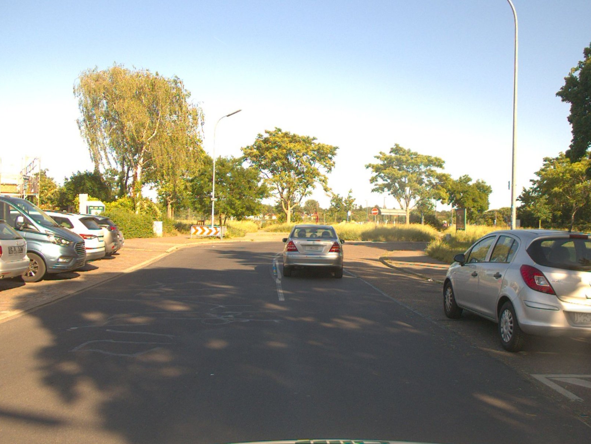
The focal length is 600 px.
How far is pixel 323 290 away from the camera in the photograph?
13.6 m

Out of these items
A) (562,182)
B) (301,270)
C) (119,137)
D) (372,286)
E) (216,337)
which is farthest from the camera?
(562,182)

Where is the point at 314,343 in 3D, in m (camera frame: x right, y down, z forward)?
(0.24, 1.46, 7.54)

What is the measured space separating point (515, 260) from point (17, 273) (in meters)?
9.83

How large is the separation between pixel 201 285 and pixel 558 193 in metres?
74.6

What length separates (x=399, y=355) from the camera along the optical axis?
7015 mm

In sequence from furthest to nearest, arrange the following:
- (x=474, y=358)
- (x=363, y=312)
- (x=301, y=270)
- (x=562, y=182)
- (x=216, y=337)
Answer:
1. (x=562, y=182)
2. (x=301, y=270)
3. (x=363, y=312)
4. (x=216, y=337)
5. (x=474, y=358)

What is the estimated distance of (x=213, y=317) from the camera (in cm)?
944

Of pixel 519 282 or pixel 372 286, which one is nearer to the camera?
pixel 519 282

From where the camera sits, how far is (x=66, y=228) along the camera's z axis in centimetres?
1553

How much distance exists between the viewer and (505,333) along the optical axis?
760 cm

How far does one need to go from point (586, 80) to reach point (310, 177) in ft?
139

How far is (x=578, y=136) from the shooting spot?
3465 centimetres

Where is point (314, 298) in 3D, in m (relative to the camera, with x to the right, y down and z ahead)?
(0.39, 1.48, 12.16)

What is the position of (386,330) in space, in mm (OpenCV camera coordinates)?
(1305, 1492, 8564)

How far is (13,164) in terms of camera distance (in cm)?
3395

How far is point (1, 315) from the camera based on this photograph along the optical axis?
990cm

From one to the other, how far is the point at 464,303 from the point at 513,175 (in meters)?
10.2

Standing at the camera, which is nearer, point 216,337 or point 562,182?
point 216,337

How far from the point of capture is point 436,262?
2292 cm

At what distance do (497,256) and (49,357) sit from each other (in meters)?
5.80

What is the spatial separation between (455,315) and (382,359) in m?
3.54
